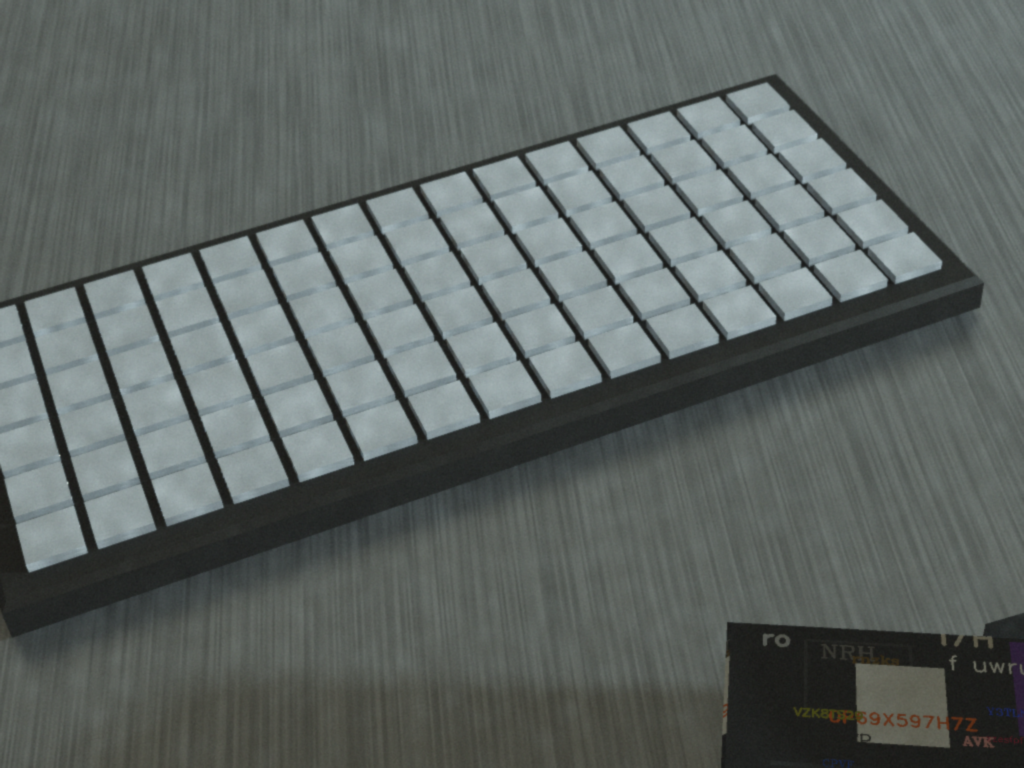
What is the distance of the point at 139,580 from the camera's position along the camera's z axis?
45.3 centimetres

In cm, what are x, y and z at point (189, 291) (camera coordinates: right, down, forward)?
(-10.1, -2.9, 52.7)

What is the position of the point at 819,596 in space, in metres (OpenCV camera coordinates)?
(0.081, 0.056, 0.443)

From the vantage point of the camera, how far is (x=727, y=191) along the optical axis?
54.5 centimetres

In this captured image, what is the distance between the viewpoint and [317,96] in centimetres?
63.3

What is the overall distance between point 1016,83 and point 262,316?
28.9 centimetres

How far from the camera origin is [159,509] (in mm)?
463

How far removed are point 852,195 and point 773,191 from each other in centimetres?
2.6

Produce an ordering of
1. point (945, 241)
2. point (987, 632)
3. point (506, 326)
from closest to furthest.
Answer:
point (987, 632) → point (506, 326) → point (945, 241)

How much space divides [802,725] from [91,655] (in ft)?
0.660

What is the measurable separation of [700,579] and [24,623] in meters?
0.181

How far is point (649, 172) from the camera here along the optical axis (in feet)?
1.822

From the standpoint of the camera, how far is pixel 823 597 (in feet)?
1.451

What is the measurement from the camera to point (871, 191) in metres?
0.540

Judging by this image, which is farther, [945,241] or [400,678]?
[945,241]

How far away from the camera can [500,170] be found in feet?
1.844

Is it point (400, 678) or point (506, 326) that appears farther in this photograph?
point (506, 326)

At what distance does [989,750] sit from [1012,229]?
25.9 cm

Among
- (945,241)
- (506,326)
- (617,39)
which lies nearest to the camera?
(506,326)

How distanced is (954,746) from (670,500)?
151 millimetres

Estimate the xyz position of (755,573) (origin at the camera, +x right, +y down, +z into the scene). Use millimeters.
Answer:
(65, 51, 450)

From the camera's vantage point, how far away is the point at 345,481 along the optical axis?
46.6 centimetres
